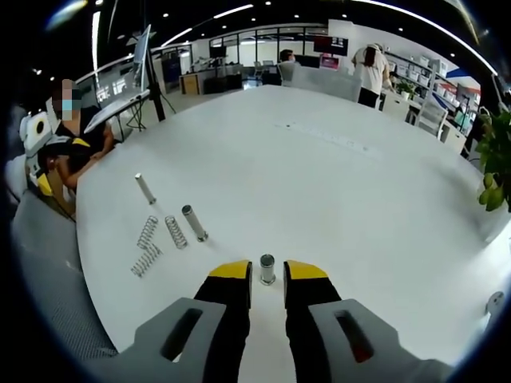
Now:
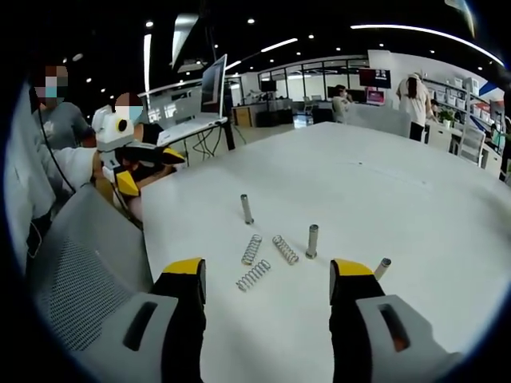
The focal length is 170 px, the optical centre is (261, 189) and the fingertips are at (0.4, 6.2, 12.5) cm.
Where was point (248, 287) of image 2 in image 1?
[142, 272]
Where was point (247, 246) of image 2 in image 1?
[142, 229]
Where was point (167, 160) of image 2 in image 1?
[78, 150]
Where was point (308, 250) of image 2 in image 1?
[196, 233]
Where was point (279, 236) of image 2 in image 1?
[171, 217]
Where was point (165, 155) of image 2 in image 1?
[75, 145]
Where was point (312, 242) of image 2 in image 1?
[194, 225]
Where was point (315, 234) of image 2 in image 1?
[191, 216]
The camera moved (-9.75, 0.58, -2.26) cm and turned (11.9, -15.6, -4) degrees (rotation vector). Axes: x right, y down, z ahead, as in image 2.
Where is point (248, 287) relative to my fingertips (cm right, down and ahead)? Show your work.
Same point in image 1: (142, 272)
Lens distortion: too large to triangulate
Depth ≈ 19.2 cm
Right of the camera ≈ -1.8 cm
Down from the camera ≈ 12.7 cm
Offset = (right, down, depth) − fingertips = (-1.8, 12.7, 19.2) − (0.4, 6.2, 12.5) = (-2.2, 6.5, 6.7) cm
If I closed now, would that point be between the fingertips? no
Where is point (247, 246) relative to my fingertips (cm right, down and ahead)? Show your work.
Same point in image 1: (142, 229)
Lens distortion: too large to triangulate
Depth ≈ 25.5 cm
Right of the camera ≈ -2.3 cm
Down from the camera ≈ 9.1 cm
Offset = (right, down, depth) − fingertips = (-2.3, 9.1, 25.5) − (0.4, 6.2, 12.5) = (-2.7, 2.9, 13.0) cm
If I closed now, would that point be between the fingertips? no
